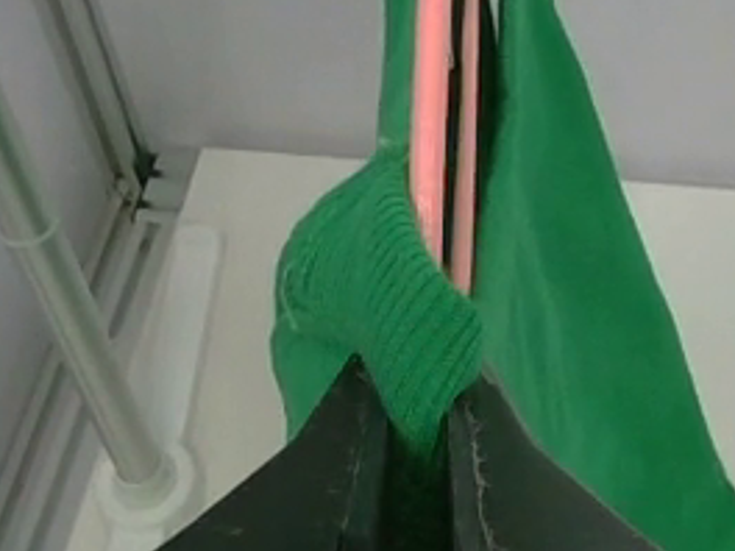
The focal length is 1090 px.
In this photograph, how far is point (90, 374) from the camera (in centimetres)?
50.6

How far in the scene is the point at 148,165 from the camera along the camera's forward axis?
2.695 ft

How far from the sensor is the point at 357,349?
13.1 cm

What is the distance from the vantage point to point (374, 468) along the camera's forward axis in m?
0.103

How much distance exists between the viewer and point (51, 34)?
705 millimetres

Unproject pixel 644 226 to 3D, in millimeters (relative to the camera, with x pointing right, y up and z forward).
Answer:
(188, 33, 730)

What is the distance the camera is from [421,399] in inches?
4.75

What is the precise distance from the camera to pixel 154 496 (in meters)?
0.603

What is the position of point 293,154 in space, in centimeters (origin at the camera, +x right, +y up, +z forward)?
(-5.3, 8.8, 79.3)

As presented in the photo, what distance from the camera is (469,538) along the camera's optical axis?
86mm

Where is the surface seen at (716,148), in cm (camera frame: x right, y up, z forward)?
(23.6, 8.6, 72.2)

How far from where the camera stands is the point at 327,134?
77.6 centimetres
